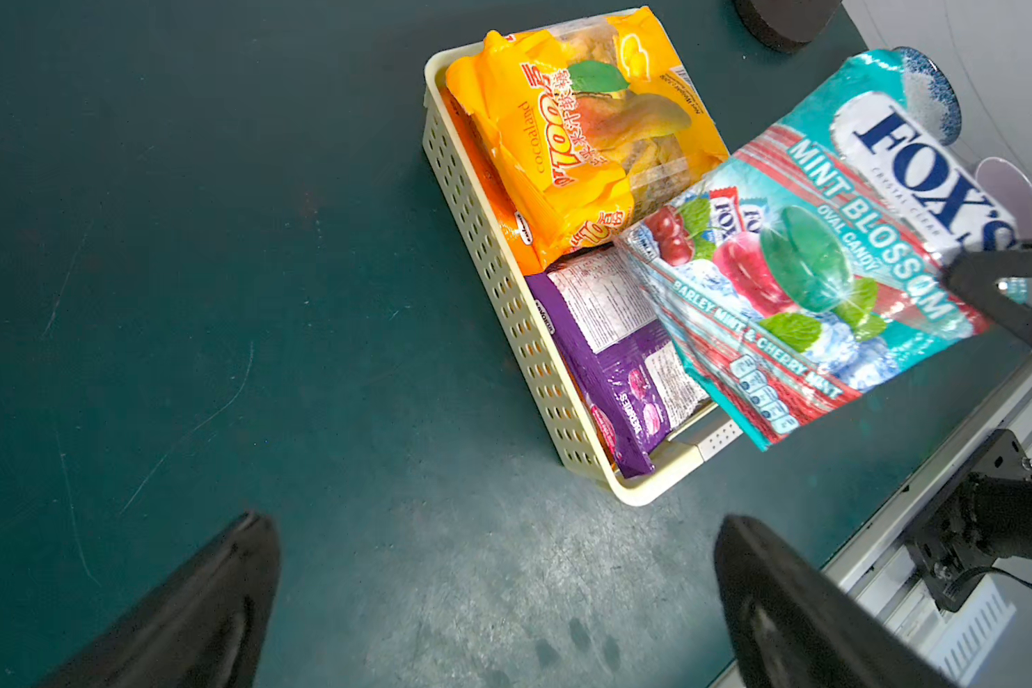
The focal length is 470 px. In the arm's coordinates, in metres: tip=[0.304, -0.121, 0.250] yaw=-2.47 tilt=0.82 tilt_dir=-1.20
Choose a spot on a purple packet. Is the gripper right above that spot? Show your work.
Purple packet: at (637, 388)
Spot straight below the gripper: (391, 467)
Offset right in the image ~ 0.142 m
Offset up in the image ~ 0.044 m
Image right, in the arm's axes = (cos(yaw), sin(yaw)) = (cos(-2.47), sin(-2.47)) = (-0.783, -0.622)
Image up, in the arm's axes = (-sin(yaw), cos(yaw)) = (0.622, -0.783)
Move = offset right * image right + offset up * image up = 0.142 * (-0.783, -0.622) + 0.044 * (0.622, -0.783) = (-0.084, -0.123) m
Goal = tip + move = (0.304, -0.121) + (-0.084, -0.123) = (0.220, -0.244) m
Distance to move = sqrt((-0.084)**2 + (-0.123)**2) = 0.149 m
Lined up (within 0.02 m)? 0.149 >= 0.02, so no
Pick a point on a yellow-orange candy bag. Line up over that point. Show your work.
Yellow-orange candy bag: at (582, 101)
Spot straight below the gripper: (391, 467)
Offset right in the image ~ 0.093 m
Offset up in the image ~ 0.204 m
Image right, in the arm's axes = (cos(yaw), sin(yaw)) = (cos(-2.47), sin(-2.47)) = (-0.783, -0.622)
Image up, in the arm's axes = (-sin(yaw), cos(yaw)) = (0.622, -0.783)
Move = offset right * image right + offset up * image up = 0.093 * (-0.783, -0.622) + 0.204 * (0.622, -0.783) = (0.054, -0.218) m
Goal = tip + move = (0.304, -0.121) + (0.054, -0.218) = (0.358, -0.339) m
Distance to move = sqrt(0.054**2 + (-0.218)**2) = 0.225 m
Already lined up (within 0.02 m)? 0.225 >= 0.02, so no
